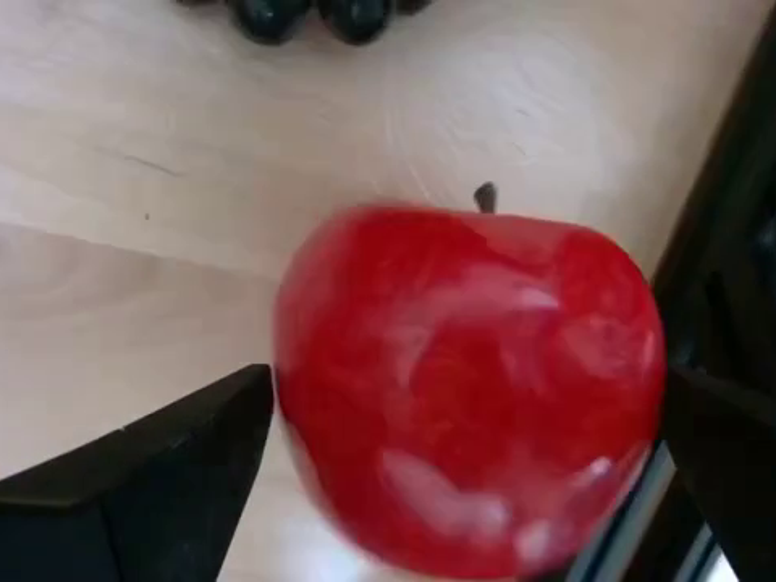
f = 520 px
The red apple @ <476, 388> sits 8.4cm from the camera.
